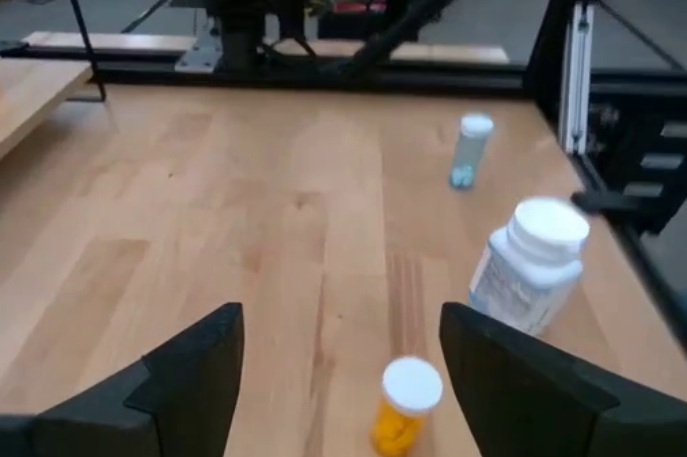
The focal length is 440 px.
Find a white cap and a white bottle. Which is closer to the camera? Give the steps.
White cap: pixel (410, 377), depth ≈ 19.6 cm
White bottle: pixel (528, 270), depth ≈ 24.4 cm
Compare the depths: 19.6 < 24.4
Closer: white cap
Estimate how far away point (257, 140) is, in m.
0.463
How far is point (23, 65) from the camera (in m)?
0.495
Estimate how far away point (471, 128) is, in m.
0.360
